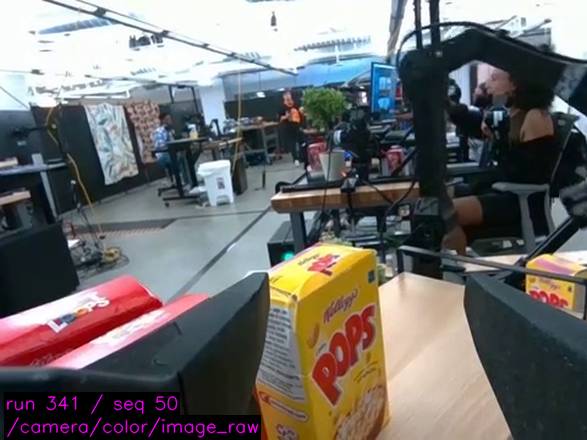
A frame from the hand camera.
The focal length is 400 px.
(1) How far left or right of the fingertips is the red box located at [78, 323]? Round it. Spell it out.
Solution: five inches left
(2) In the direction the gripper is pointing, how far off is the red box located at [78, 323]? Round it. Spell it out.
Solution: two inches
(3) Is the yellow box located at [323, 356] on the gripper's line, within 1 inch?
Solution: no
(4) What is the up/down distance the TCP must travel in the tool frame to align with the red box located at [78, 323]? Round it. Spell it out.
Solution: two inches down
